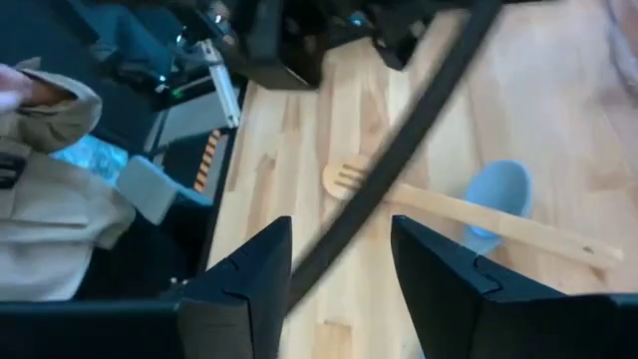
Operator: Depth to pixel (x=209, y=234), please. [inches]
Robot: around 19.5 inches
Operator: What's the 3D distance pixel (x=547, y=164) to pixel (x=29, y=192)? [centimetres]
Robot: around 85.5 centimetres
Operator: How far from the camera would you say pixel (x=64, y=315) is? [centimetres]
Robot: around 3.3 centimetres
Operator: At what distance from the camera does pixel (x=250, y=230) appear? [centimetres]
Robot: around 46.1 centimetres
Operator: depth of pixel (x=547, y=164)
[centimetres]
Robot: around 31.4 centimetres
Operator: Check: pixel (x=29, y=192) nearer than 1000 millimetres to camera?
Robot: yes
